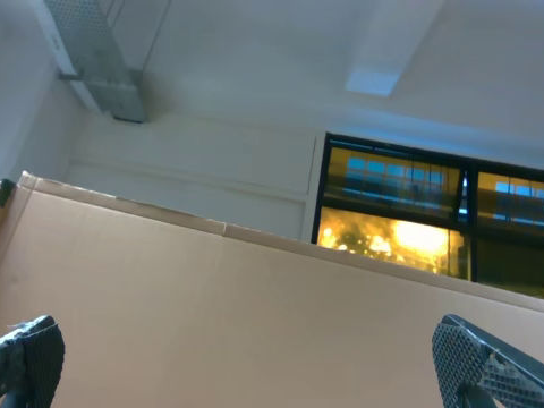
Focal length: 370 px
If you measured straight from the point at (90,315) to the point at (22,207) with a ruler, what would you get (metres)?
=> 0.306 metres
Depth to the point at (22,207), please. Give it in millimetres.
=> The point at (22,207) sits about 830 millimetres away.
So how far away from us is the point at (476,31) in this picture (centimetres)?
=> The point at (476,31) sits about 219.3 centimetres away.
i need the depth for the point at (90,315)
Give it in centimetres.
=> The point at (90,315) sits about 78.3 centimetres away.
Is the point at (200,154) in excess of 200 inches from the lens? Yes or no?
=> No
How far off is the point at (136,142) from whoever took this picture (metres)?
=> Estimated at 2.651 metres.
